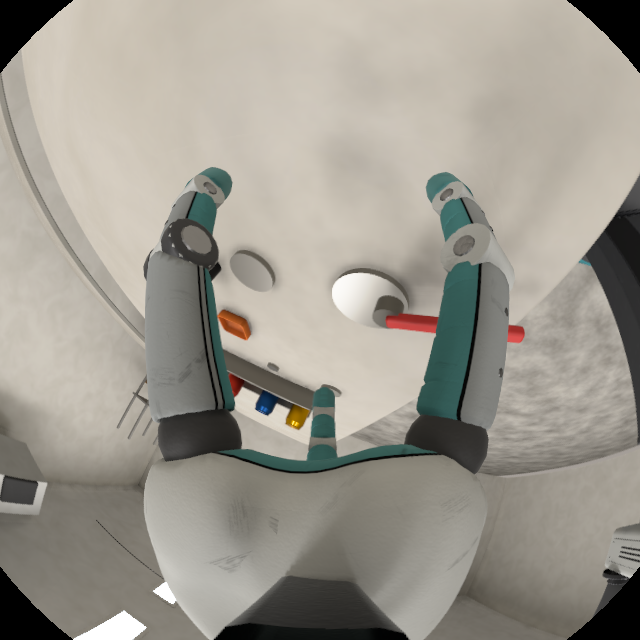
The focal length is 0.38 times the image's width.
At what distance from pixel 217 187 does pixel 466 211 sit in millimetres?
91

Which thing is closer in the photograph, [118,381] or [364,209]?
[364,209]

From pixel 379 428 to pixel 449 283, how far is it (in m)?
4.65

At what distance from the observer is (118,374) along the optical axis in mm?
3374

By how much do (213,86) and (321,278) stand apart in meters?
0.24

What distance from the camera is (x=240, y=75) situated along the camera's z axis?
116 mm

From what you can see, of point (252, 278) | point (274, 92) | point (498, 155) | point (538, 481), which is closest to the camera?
point (498, 155)

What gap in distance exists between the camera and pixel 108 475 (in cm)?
318.3

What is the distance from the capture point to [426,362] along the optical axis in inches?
13.05

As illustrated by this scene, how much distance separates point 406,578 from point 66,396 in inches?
186.42

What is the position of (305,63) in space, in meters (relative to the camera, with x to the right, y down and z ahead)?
(-0.010, -0.179, 0.101)

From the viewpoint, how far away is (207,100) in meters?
0.14

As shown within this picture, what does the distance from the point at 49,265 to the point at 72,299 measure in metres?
0.65

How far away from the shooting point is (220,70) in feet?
0.37

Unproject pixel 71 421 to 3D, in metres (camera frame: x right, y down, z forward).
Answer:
(-4.204, 1.717, 2.298)

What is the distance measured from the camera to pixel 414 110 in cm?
10.9

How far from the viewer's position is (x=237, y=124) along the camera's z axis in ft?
0.52

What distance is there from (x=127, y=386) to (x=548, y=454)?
26.690 ft

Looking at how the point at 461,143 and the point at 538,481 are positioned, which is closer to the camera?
the point at 461,143

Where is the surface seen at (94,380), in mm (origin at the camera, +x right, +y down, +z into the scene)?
(-3856, 1035, 2803)

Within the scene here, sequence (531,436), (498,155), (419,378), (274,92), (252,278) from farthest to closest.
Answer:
(531,436) → (419,378) → (252,278) → (274,92) → (498,155)

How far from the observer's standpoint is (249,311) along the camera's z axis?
16.74 inches
